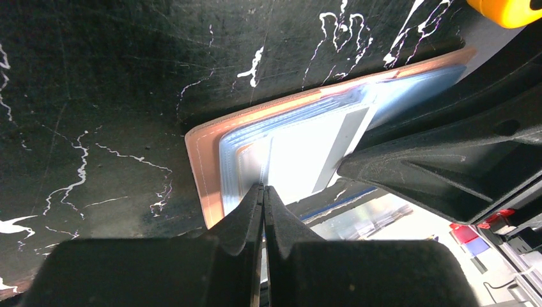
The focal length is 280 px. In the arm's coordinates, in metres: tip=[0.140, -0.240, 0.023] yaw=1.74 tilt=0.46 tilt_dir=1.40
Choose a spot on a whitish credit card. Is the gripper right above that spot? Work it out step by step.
Whitish credit card: at (307, 160)
Going straight down, the gripper lands at: (252, 170)
Offset right in the picture ~ 0.027 m
Offset up in the picture ~ 0.011 m
Picture right, in the arm's axes = (cos(yaw), sin(yaw)) = (cos(1.74), sin(1.74)) = (-0.168, 0.986)
Picture up, in the arm's axes = (-sin(yaw), cos(yaw)) = (-0.986, -0.168)
Move = offset right * picture right + offset up * picture up = 0.027 * (-0.168, 0.986) + 0.011 * (-0.986, -0.168) = (-0.015, 0.025) m
Goal = tip + move = (0.140, -0.240) + (-0.015, 0.025) = (0.125, -0.215) m
Distance to move = sqrt((-0.015)**2 + 0.025**2) = 0.029 m
Lined up (within 0.02 m)? 0.029 >= 0.02, so no
